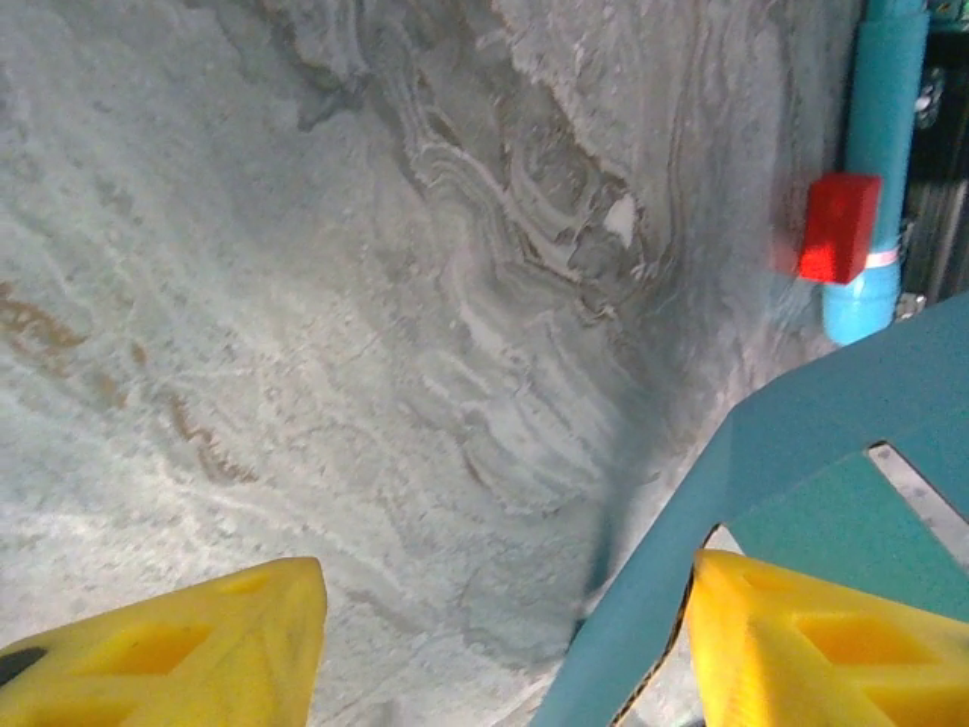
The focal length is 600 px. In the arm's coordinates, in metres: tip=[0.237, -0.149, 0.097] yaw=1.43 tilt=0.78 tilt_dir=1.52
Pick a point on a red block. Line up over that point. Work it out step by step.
Red block: at (836, 227)
Where the gripper would land: (260, 412)
Gap right in the picture ≈ 0.343 m
Gap up in the picture ≈ 0.010 m
Picture right, in the arm's axes = (cos(yaw), sin(yaw)) = (cos(1.43), sin(1.43)) = (0.140, 0.990)
Picture up, in the arm's axes = (-sin(yaw), cos(yaw)) = (-0.990, 0.140)
Move = gap right × picture right + gap up × picture up = 0.343 × (0.140, 0.990) + 0.010 × (-0.990, 0.140) = (0.038, 0.341) m
Target = tip + move = (0.237, -0.149) + (0.038, 0.341) = (0.275, 0.192) m
Length of the move = √(0.038² + 0.341²) = 0.343 m
Lined up already (within 0.02 m)? 0.343 ≥ 0.02, so no
